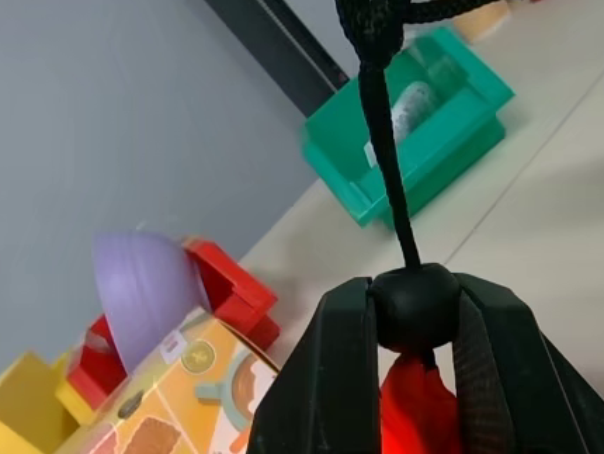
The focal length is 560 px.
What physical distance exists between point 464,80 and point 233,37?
0.675 m

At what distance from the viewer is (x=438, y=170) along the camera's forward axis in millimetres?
342

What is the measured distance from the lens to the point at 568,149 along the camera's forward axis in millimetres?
276

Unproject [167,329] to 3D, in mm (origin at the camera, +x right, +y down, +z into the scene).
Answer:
(-80, 62, 340)

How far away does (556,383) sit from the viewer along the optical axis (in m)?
0.065

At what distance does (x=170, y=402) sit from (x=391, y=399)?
19.7 centimetres

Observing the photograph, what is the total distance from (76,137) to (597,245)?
31.01 inches

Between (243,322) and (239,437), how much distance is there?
82mm

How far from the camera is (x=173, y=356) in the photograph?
278 mm

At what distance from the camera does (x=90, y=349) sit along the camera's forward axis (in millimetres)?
404

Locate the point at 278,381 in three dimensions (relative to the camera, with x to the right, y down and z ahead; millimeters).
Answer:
(-3, 21, 73)

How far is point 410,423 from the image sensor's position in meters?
0.087

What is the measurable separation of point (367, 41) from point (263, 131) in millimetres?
888

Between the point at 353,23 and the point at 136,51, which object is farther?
the point at 136,51

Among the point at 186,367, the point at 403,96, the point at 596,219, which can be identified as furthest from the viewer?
the point at 403,96

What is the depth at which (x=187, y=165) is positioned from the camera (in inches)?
35.35

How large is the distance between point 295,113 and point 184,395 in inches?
30.26

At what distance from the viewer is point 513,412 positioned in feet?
0.201

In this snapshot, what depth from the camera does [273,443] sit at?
64 millimetres

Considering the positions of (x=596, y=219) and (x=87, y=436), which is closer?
(x=596, y=219)

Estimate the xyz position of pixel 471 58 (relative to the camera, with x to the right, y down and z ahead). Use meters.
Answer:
(0.103, -0.103, 0.332)

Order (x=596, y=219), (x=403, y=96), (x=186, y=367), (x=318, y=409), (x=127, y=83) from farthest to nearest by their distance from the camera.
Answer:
(x=127, y=83)
(x=403, y=96)
(x=186, y=367)
(x=596, y=219)
(x=318, y=409)

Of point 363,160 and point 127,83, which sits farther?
point 127,83
